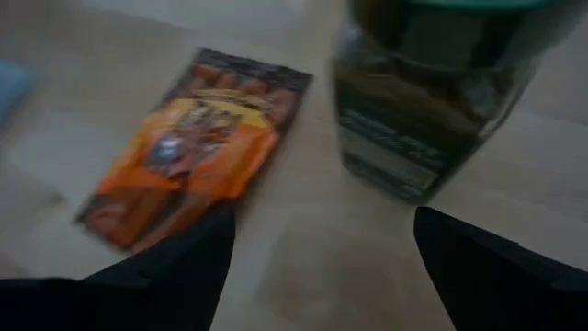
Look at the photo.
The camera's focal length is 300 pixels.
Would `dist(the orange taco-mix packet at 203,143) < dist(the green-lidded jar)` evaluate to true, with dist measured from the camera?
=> No.
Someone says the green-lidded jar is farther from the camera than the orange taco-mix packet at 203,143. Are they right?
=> No.
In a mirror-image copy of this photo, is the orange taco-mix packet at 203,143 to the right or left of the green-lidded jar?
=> Right.
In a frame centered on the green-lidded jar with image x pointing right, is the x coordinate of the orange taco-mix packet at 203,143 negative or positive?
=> Negative.
